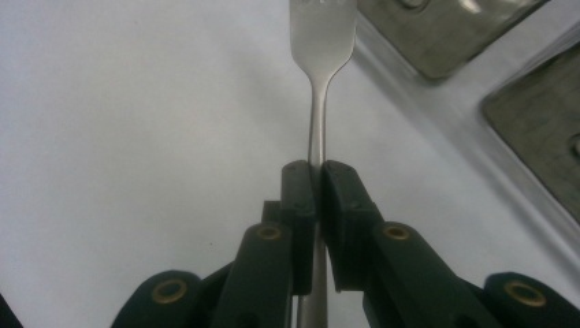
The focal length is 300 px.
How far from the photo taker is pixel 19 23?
0.578 ft

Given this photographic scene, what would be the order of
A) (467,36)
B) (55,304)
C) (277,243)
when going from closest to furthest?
(277,243) → (467,36) → (55,304)

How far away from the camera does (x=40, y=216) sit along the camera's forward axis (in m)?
0.16

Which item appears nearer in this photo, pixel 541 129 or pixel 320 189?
pixel 320 189

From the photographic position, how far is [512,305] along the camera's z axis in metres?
0.05

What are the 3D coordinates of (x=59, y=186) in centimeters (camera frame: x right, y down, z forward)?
(-12.7, 1.2, 16.3)

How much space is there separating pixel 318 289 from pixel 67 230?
0.15m

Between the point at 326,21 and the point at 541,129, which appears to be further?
the point at 541,129

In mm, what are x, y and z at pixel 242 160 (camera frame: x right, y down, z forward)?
(-26, -2, 165)

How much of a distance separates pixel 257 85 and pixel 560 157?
0.16m

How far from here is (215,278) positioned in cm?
6.4

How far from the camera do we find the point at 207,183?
163mm

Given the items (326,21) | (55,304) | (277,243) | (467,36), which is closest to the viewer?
(277,243)

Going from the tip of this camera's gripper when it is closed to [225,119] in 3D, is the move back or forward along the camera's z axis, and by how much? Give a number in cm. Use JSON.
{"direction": "forward", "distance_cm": 5.6}

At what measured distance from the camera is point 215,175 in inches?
6.44

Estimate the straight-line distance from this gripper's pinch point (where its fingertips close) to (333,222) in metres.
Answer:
0.03

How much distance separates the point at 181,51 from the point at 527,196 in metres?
0.21

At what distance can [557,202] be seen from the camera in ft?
0.53

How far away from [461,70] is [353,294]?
141 millimetres

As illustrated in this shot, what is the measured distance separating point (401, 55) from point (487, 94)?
54mm

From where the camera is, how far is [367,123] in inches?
6.63

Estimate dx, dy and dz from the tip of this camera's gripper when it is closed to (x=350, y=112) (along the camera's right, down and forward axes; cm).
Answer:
(2.6, -3.6, 5.7)

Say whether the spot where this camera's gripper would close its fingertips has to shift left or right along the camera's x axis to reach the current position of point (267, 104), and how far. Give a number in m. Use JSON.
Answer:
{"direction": "left", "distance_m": 0.021}

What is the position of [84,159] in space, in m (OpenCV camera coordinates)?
(-0.115, -0.003, 0.165)

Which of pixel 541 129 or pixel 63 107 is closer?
pixel 541 129

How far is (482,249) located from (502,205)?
27 millimetres

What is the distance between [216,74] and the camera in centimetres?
17.2
